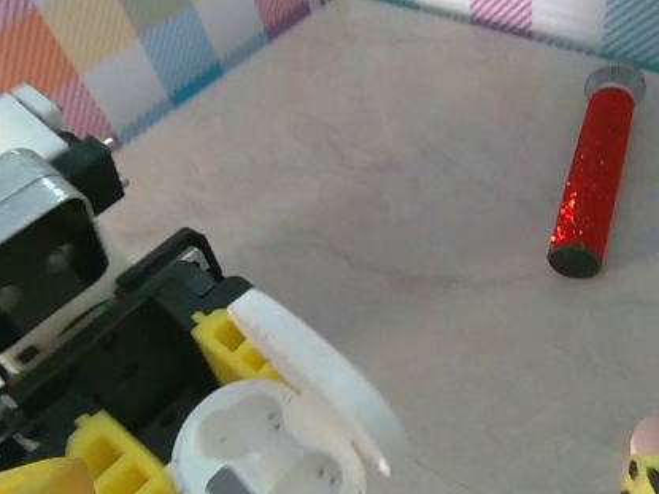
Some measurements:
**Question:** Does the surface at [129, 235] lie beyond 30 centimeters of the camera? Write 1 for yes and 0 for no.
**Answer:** 1

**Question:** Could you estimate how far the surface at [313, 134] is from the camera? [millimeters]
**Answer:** 678 millimeters.

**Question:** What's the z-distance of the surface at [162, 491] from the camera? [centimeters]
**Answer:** 16.7 centimeters.

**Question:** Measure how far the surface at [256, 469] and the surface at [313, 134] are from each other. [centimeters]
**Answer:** 54.8 centimeters.

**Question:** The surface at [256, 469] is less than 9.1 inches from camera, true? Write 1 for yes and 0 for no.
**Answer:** 1

